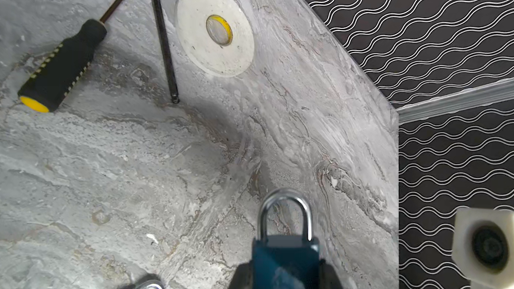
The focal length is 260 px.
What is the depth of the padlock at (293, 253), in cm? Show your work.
Real size ≈ 2.3 cm
Edges: (252, 253), (319, 253)
Size in the image = 319 - 252 = 67 px
Distance = focal length × real size / size in the image = 260 × 2.3 / 67 = 8.9 cm
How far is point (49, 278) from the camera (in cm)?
20.5
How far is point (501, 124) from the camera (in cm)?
65.3
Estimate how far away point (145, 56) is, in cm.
28.9
